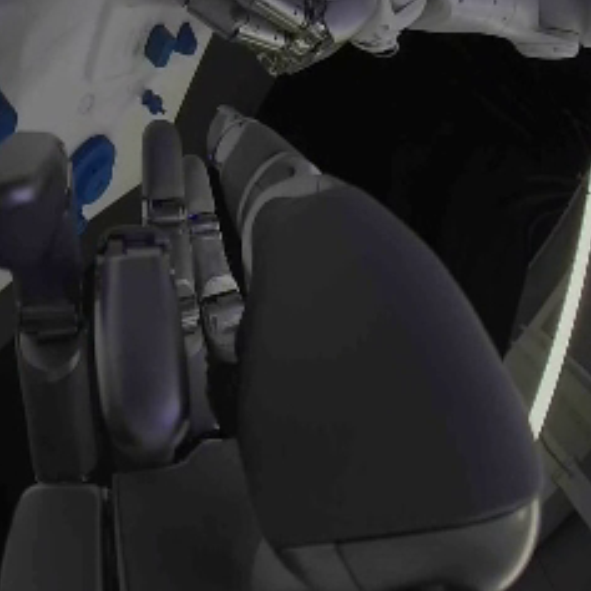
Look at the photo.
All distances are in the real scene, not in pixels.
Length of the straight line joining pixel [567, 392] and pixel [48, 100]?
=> Best guess: 279.2cm.
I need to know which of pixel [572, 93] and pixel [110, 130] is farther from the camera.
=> I think pixel [572, 93].
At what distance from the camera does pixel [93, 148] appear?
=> 23.9cm.
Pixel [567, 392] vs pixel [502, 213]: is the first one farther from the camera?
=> yes
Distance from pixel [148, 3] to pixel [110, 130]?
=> Roughly 11.0cm in a straight line.
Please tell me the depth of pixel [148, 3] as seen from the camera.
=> It's roughly 18.5cm from the lens.
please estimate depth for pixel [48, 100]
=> 16.5cm.
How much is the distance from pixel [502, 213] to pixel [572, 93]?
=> About 52.7cm apart.
